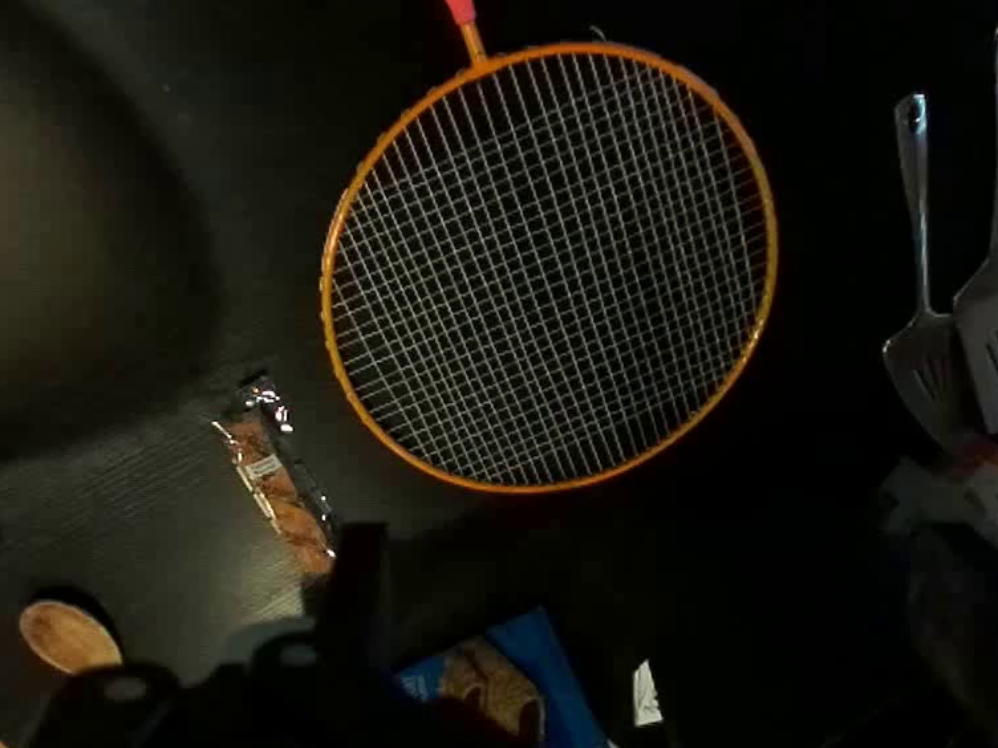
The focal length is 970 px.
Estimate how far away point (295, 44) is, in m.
0.519
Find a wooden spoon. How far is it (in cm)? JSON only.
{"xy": [71, 635], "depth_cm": 65.0}
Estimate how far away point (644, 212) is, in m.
0.603
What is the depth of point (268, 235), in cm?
56.4
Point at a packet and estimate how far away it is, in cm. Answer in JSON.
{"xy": [280, 491], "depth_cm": 64.2}
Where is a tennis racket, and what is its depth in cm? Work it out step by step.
Position in the image: (550, 269)
Edge pixels: (472, 491), (628, 46)
Span in pixels = √((628 − 472)² + (491 − 46)²) = 472 px
Actual span ≈ 29.7 cm
Distance = focal length × actual span / span in pixels = 970 × 29.7 / 472 = 61.0 cm
